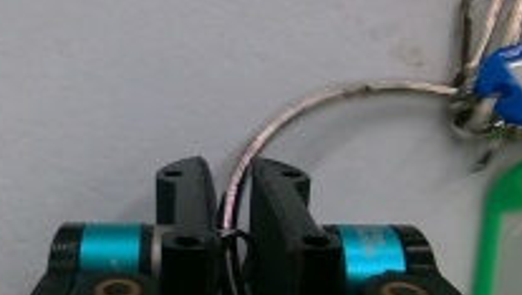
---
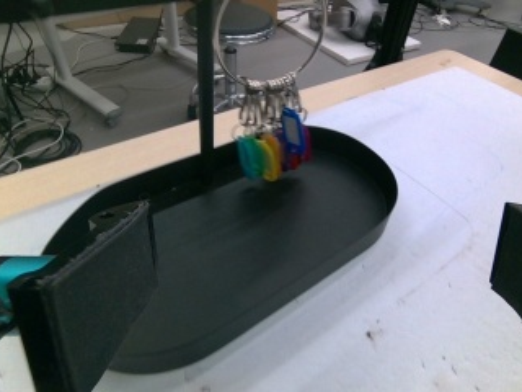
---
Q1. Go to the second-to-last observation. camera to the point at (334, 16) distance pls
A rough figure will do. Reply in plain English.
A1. The distance between the lens and the point at (334, 16) is 147mm.

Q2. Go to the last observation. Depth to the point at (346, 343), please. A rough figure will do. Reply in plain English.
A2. By my estimate, the point at (346, 343) is 239mm from the camera.

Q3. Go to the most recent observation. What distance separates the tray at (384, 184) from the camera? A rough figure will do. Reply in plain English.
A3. The tray at (384, 184) lies at roughly 341mm from the camera.

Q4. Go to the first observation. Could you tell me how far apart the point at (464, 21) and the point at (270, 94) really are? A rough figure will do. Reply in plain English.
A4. The direct distance between the point at (464, 21) and the point at (270, 94) works out to 54mm.

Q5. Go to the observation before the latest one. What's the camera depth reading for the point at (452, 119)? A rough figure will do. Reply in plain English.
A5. Looking through the camera, the point at (452, 119) is about 136mm away.

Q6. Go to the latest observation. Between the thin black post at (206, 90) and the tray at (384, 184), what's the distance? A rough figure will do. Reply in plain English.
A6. Taking depth into account, the thin black post at (206, 90) and the tray at (384, 184) are 190mm apart.

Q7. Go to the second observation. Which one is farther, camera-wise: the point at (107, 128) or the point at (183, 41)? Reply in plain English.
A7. Of the point at (107, 128) and the point at (183, 41), the one farther from the camera is the point at (183, 41).

